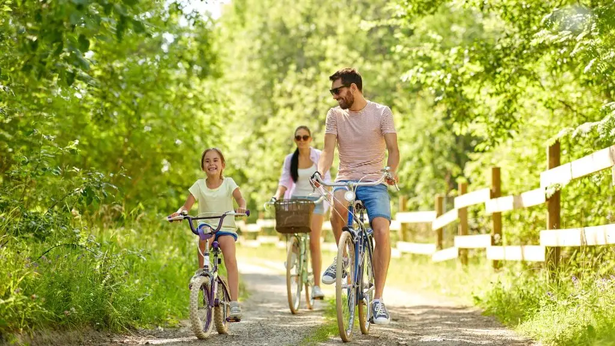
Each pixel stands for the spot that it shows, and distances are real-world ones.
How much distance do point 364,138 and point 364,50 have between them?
5126 centimetres

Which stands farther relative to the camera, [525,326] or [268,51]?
[268,51]

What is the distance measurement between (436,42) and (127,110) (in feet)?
21.5

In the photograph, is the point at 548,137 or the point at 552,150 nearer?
the point at 552,150

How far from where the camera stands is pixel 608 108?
14.5 m

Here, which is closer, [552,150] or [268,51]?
[552,150]

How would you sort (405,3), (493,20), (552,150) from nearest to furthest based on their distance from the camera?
1. (552,150)
2. (405,3)
3. (493,20)

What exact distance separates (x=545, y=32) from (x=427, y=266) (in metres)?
12.0

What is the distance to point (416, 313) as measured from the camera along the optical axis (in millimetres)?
17422

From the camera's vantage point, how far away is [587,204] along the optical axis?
70.1ft

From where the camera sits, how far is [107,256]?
44.5 ft

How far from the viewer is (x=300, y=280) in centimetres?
1775

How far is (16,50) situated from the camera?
47.1ft

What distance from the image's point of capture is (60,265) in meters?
12.4

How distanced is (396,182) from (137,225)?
26.9ft

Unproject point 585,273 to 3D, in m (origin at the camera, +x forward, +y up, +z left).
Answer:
(14.05, -0.90, -2.48)

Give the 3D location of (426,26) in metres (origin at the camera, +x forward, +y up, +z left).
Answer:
(29.72, 2.77, -2.24)

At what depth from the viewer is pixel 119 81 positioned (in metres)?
24.8

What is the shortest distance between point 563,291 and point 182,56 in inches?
714

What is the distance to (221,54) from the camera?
45.5 m

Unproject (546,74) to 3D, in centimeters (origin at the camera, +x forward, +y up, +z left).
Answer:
(2667, 167, -405)

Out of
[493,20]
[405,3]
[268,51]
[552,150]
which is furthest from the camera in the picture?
[268,51]

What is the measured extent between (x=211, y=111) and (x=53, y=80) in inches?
663
